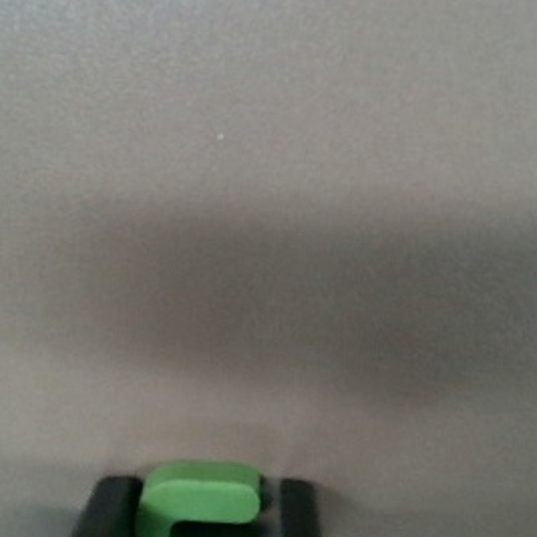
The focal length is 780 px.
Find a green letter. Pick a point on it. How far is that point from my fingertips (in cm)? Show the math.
Where the fingertips would meet: pixel (211, 529), depth ≈ 16.4 cm
Green letter: pixel (198, 521), depth ≈ 15.7 cm
Forward = object depth − fingertip depth = 15.7 − 16.4 = -0.7 cm
Right of the fingertips ≈ -0.2 cm
Down from the fingertips ≈ -0.4 cm
Straight-line distance = √(forward² + right² + down²) = √((-0.7)² + (-0.2)² + (-0.4)²) = 0.8 cm
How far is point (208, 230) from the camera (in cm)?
14.6
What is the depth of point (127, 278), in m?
0.148
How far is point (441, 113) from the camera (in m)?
0.141
